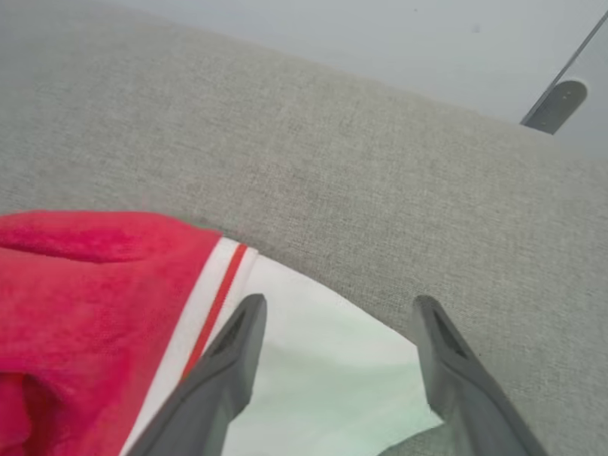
<question>the depth at the grey metal fitting seen at [557, 105]?</question>
<answer>approx. 44.8 cm</answer>
<question>the depth at pixel [454, 168]?</question>
<answer>approx. 23.3 cm</answer>
<question>the depth at pixel [228, 135]?</question>
<answer>approx. 22.4 cm</answer>
<question>the depth at pixel [32, 275]?</question>
<answer>approx. 13.5 cm</answer>
<question>the depth at pixel [322, 426]?</question>
<answer>approx. 14.6 cm</answer>
<question>the depth at pixel [362, 44]?</question>
<answer>approx. 40.9 cm</answer>
